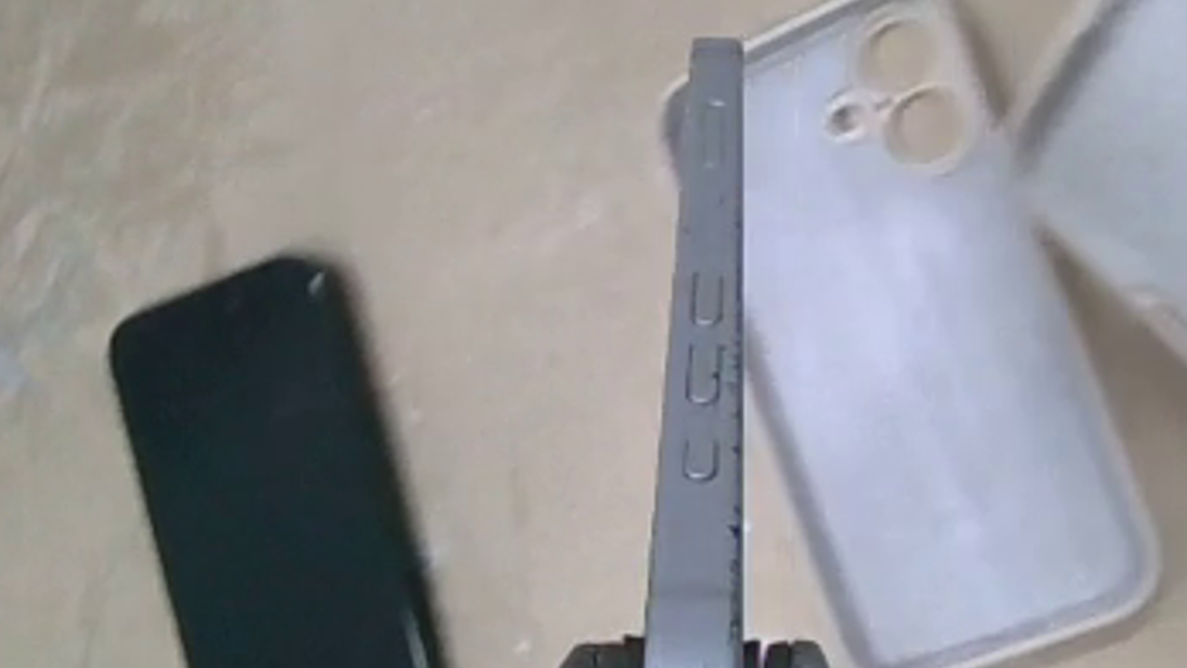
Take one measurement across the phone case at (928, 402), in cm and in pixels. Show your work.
Physical size ≈ 15.4 cm
Endpoints: (786, 25), (1024, 653)
Size in pixels = √((1024 − 786)² + (653 − 25)²) = 672 px
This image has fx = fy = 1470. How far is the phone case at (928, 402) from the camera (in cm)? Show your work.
Depth = focal length × physical size / size in pixels = 1470 × 15.4 / 672 = 33.7 cm
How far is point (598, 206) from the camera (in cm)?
35.7
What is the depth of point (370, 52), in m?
0.38
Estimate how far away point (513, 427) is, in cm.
36.3
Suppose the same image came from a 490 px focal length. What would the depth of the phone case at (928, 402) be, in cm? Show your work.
Depth = focal length × physical size / size in pixels = 490 × 15.4 / 672 = 11.2 cm
